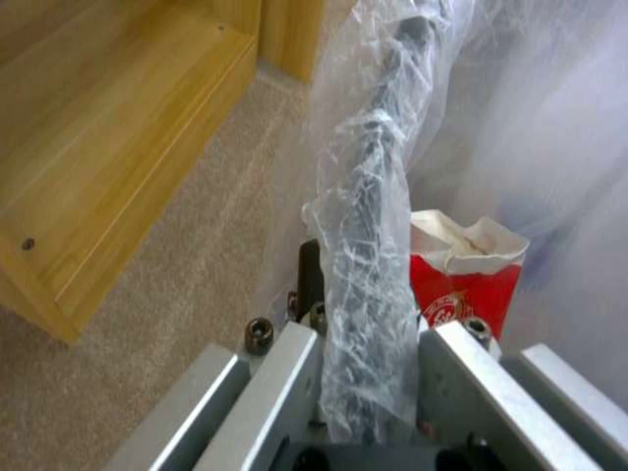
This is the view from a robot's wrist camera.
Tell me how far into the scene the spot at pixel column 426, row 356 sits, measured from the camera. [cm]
9.2 centimeters or so.
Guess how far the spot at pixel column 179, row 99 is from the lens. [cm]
Close to 58.6 centimeters.
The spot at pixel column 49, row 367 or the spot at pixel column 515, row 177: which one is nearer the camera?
The spot at pixel column 515, row 177 is closer to the camera.
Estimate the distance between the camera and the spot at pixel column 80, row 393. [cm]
Estimated at 43.9 centimeters.
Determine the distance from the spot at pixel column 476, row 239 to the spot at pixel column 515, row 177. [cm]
Approximately 4.7 centimeters.
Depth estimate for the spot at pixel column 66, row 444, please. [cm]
It's roughly 41.3 centimeters from the lens.
